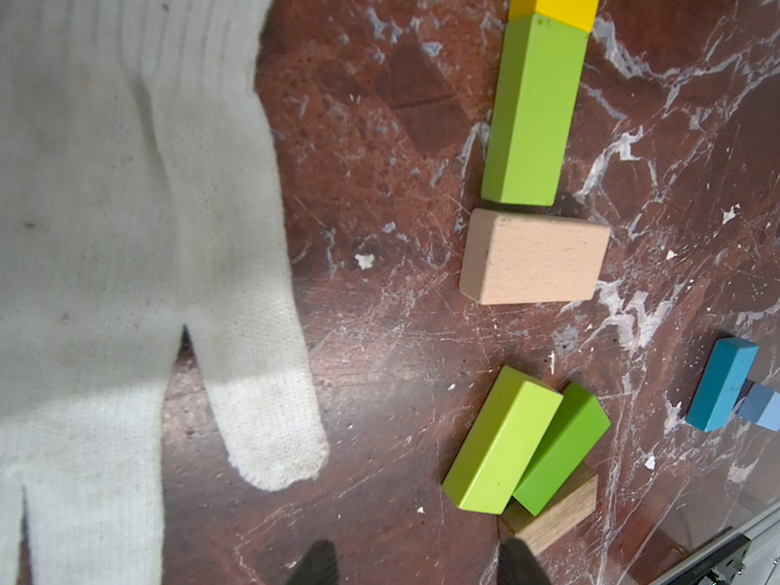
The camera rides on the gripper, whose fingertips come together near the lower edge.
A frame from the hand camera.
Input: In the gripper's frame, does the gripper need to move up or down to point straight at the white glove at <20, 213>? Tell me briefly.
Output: It's up.
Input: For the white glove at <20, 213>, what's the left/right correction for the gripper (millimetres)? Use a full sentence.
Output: The horizontal offset in the image from the tool tip to the white glove at <20, 213> is 81 millimetres to the left.
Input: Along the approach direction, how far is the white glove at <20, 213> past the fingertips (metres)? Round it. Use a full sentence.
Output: Along the gripper's pointing direction, the white glove at <20, 213> lies ahead of the fingertips by 0.02 metres.
